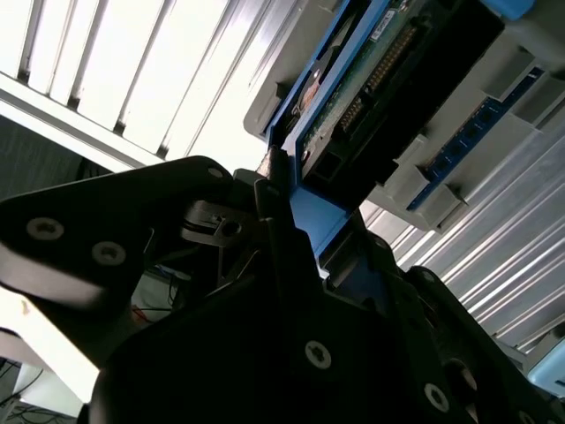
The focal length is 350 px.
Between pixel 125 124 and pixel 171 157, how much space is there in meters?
0.046

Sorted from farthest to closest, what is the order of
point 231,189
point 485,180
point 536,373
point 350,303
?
point 536,373 > point 485,180 > point 231,189 > point 350,303

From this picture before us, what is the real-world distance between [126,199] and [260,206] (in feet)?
0.121

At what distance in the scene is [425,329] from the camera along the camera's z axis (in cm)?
8.3

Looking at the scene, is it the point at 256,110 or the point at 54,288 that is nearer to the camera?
the point at 54,288

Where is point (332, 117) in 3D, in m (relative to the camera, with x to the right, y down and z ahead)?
(0.018, -0.034, 0.126)

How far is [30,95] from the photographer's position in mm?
280

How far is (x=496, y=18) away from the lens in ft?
0.306

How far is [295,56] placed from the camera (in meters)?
0.254

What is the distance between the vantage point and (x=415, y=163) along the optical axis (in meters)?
0.295

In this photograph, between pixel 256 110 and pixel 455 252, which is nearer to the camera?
pixel 256 110

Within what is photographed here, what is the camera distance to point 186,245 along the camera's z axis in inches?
4.16

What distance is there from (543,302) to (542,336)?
0.060 meters

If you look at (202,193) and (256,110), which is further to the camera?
(256,110)

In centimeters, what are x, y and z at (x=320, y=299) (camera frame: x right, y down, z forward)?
(0.9, 2.0, 7.7)

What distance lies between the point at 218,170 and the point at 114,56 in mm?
213

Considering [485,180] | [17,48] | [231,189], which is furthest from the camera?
[485,180]

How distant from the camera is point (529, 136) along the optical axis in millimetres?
292

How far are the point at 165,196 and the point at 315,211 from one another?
0.056 metres

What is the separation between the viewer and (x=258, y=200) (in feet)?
0.348

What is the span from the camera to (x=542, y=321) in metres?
0.408

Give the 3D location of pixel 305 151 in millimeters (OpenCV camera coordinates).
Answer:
(10, -23, 139)

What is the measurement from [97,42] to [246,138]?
0.132m
